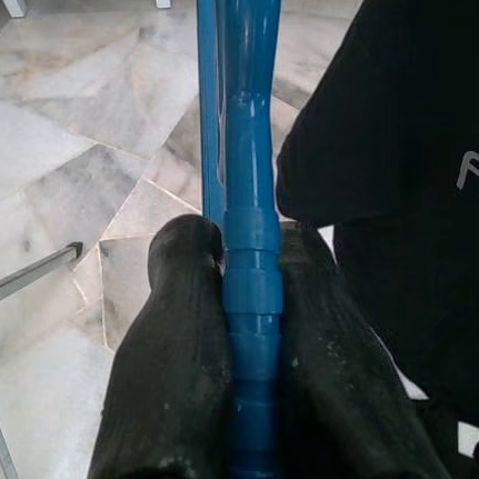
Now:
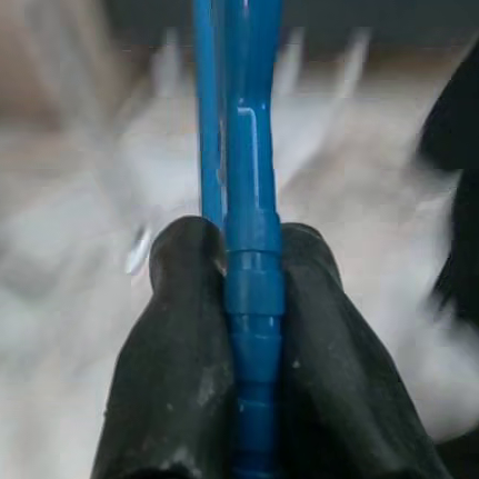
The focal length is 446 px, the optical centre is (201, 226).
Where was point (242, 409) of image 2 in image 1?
on the gripper
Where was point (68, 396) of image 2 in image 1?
out of view
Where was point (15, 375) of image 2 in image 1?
out of view
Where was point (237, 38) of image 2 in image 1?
moved
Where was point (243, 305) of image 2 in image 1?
on the gripper
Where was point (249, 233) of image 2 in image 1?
moved
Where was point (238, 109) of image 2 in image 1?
moved
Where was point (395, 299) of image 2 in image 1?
hidden
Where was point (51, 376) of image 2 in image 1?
out of view
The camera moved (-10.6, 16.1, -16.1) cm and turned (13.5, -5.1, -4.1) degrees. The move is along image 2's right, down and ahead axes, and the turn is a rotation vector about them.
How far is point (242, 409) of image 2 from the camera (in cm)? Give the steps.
Same point in image 1: it moves with the camera, so can't triangulate
Estimated depth ≈ 6.4 cm
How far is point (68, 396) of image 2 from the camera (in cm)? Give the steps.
Same point in image 1: out of view, so can't triangulate
Estimated depth ≈ 81.5 cm
